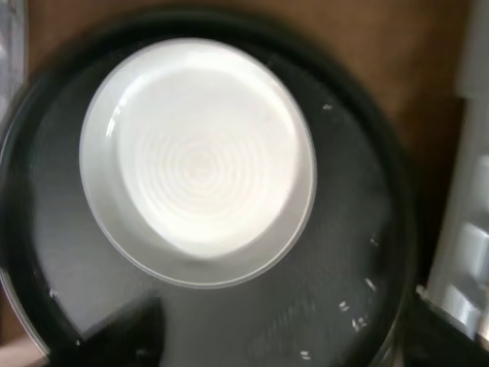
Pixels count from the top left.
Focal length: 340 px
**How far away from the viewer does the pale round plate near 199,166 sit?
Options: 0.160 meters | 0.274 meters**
0.274 meters

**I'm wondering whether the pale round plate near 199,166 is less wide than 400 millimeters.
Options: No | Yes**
Yes

